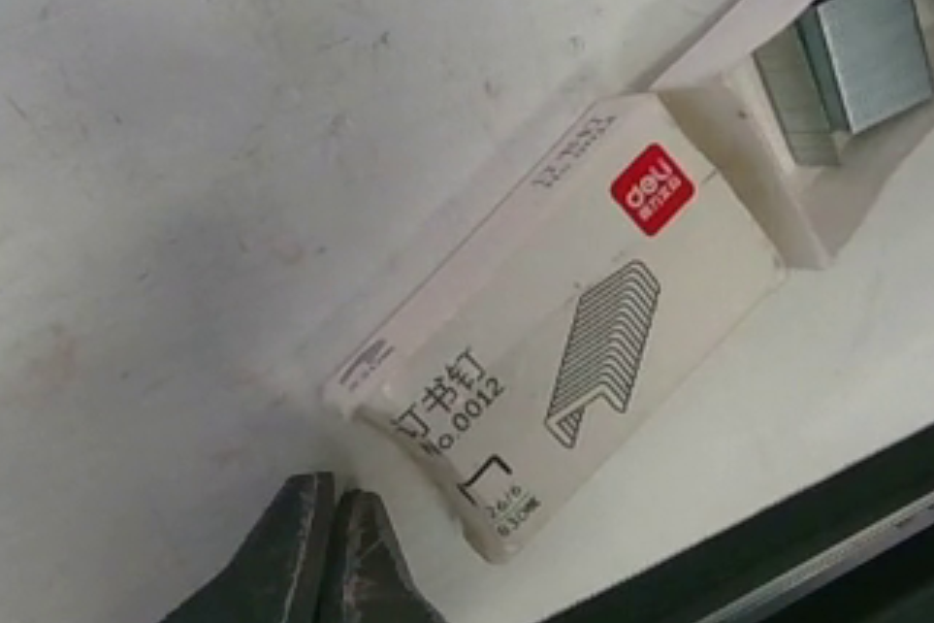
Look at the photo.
(1) Give me the width of the small white staple box at pixel (621,263), please.
Solution: about 31 millimetres
(2) please estimate depth for the red logo at pixel (653,190)
Solution: about 136 millimetres
(3) Tell me how long the small white staple box at pixel (621,263) is, end to end.
Solution: about 50 millimetres
